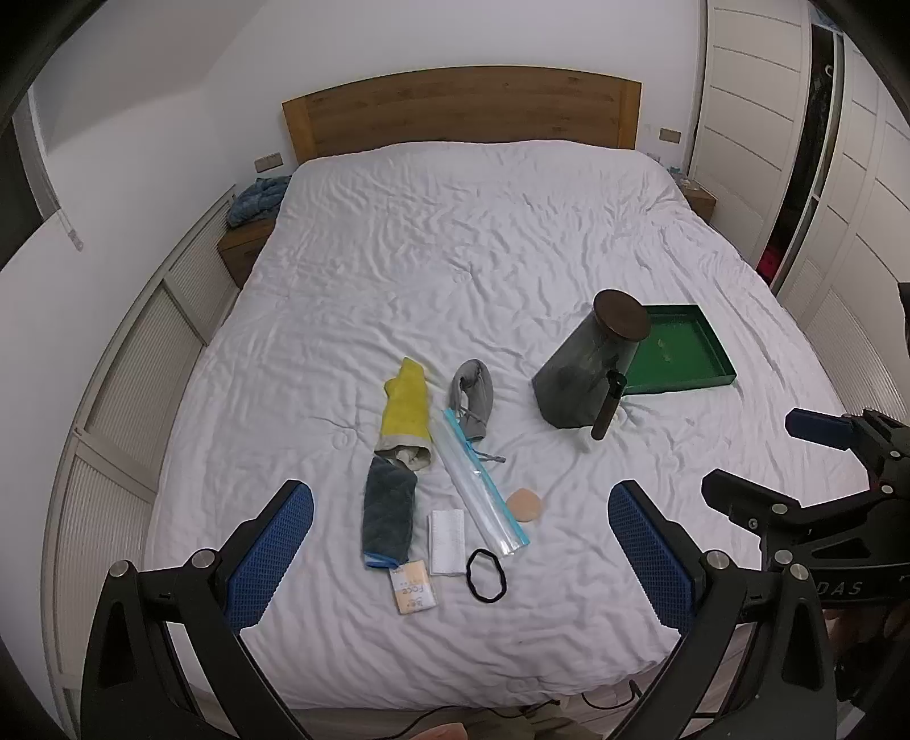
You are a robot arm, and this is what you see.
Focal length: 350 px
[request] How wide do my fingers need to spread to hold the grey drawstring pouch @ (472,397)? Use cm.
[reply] Around 7.3 centimetres.
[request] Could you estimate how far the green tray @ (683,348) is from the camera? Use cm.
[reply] Around 63.1 centimetres.
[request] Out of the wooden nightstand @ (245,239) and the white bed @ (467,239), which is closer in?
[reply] The white bed.
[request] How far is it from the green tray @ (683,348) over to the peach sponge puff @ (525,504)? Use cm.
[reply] Around 48.5 centimetres.
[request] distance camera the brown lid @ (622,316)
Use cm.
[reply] Around 40.9 centimetres.
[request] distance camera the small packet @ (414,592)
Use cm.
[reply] Around 40.1 centimetres.
